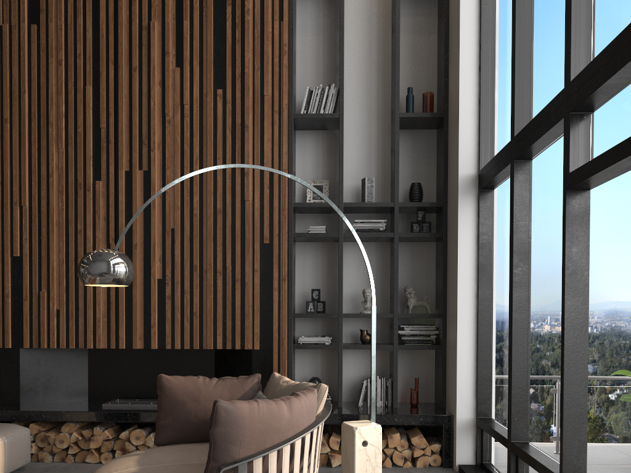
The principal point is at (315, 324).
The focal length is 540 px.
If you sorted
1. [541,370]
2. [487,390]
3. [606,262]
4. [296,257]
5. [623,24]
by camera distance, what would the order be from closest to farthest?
[623,24] < [541,370] < [487,390] < [296,257] < [606,262]

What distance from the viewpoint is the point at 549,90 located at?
329 centimetres

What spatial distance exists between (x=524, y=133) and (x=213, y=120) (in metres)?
2.73

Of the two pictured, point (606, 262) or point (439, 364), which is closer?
point (439, 364)

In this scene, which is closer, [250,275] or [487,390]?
[487,390]

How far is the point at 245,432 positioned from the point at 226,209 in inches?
105

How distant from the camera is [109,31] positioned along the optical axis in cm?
483

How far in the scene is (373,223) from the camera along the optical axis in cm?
504

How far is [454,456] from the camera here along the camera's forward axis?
4616 mm

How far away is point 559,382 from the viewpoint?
123 inches

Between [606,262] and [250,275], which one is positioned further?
[606,262]

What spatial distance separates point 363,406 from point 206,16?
12.5ft

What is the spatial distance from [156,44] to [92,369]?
123 inches

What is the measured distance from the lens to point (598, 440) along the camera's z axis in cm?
515

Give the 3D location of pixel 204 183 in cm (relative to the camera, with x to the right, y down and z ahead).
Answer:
(-100, -127, 485)

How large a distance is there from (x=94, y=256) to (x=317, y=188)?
102 inches

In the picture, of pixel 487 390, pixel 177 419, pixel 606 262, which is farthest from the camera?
pixel 606 262

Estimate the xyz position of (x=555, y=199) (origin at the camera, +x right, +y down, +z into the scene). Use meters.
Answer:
(1.42, -0.74, 3.19)

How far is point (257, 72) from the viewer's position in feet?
15.7

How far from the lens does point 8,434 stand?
14.3 feet

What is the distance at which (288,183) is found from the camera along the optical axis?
4.98 meters

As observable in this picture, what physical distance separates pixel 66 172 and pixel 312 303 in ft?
8.32

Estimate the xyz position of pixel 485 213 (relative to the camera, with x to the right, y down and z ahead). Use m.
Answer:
(1.41, -0.92, 4.47)
